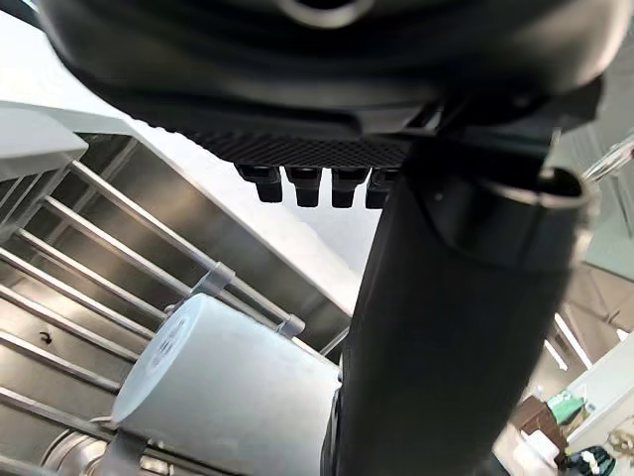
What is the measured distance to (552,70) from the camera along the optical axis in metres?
0.039

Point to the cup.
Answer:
(222,397)

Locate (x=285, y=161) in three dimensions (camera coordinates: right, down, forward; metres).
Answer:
(-0.014, -0.027, 0.083)

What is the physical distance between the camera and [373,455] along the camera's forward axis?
67 millimetres

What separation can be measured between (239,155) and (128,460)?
137mm

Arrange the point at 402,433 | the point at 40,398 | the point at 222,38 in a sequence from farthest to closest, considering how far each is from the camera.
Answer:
1. the point at 40,398
2. the point at 402,433
3. the point at 222,38

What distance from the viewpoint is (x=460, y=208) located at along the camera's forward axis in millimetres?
44

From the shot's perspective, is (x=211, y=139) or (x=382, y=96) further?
(x=211, y=139)

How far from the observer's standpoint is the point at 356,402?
66 mm

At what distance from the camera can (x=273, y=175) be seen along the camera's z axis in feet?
0.451

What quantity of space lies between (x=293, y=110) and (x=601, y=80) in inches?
1.79

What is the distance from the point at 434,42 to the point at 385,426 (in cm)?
6.8

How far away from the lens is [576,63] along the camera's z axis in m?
0.039

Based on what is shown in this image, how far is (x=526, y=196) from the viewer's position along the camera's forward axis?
4.2 cm

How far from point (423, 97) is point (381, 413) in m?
0.059

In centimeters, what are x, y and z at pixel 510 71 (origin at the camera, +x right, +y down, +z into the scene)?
(2.4, -2.5, 3.9)

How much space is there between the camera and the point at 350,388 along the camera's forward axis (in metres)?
0.069

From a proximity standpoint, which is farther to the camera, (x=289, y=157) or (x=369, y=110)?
(x=289, y=157)
